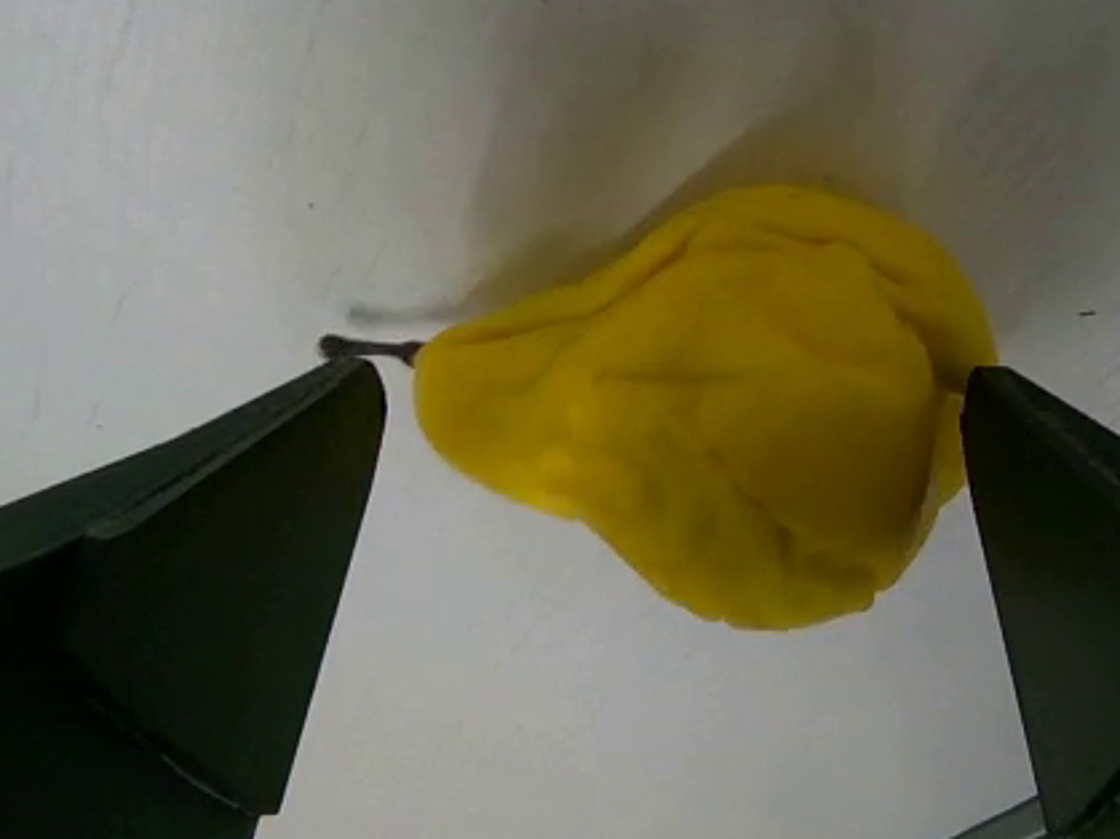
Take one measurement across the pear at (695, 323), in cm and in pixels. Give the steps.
Real size ≈ 5.4 cm
Endpoints: (576, 520), (779, 187)
Apparent size = sqrt((779 - 576)^2 + (520 - 187)^2) = 390 px
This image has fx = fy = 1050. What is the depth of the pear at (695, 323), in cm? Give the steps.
Depth = focal length * real size / apparent size = 1050 * 5.4 / 390 = 14.5 cm
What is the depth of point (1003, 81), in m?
0.149
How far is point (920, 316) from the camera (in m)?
0.145
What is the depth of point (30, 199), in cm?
17.2
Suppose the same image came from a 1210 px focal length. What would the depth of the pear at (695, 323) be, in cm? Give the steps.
Depth = focal length * real size / apparent size = 1210 * 5.4 / 390 = 16.8 cm
